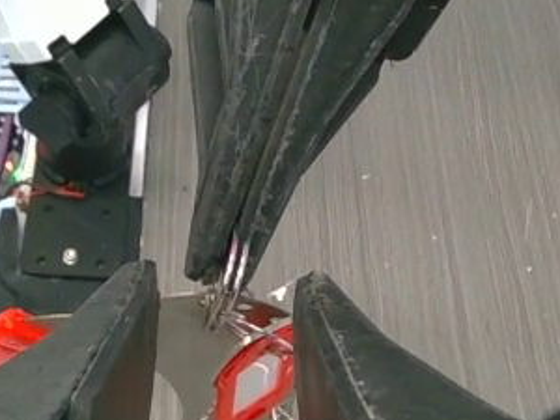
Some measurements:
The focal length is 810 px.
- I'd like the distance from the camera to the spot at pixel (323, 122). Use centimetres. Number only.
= 16.4
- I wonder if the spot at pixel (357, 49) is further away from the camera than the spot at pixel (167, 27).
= No.
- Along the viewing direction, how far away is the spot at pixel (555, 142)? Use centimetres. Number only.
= 67.4
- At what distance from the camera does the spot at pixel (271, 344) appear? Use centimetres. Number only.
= 18.3
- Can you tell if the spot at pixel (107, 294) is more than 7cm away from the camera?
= Yes.
